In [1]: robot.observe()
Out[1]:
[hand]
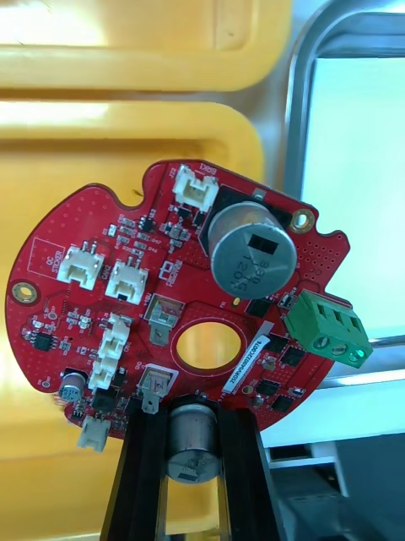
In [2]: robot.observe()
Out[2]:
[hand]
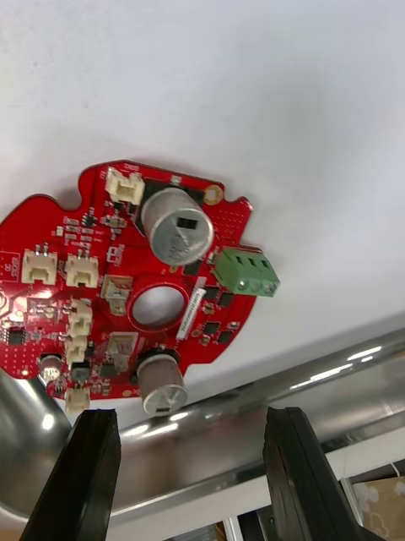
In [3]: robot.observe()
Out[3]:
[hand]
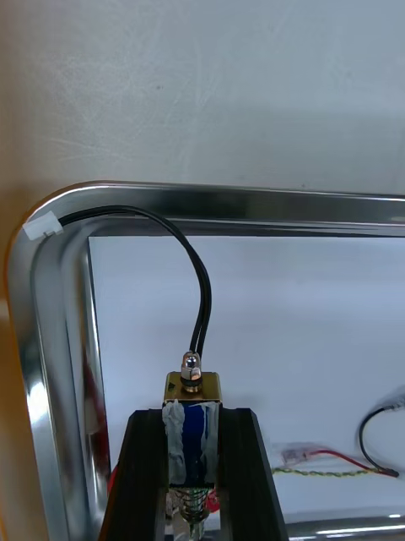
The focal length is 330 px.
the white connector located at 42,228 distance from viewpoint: 11.6 centimetres
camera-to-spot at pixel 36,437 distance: 14.8 centimetres
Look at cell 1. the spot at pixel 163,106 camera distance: 14.0 centimetres
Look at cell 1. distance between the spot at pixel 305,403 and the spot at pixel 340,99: 25.8 centimetres
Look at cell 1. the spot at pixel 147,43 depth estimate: 18.6 centimetres
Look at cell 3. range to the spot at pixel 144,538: 6.0 centimetres
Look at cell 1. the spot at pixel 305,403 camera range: 31.1 centimetres
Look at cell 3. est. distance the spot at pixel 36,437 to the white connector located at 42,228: 9.8 centimetres
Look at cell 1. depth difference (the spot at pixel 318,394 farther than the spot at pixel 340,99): 10.2 centimetres
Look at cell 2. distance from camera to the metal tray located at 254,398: 14.6 centimetres
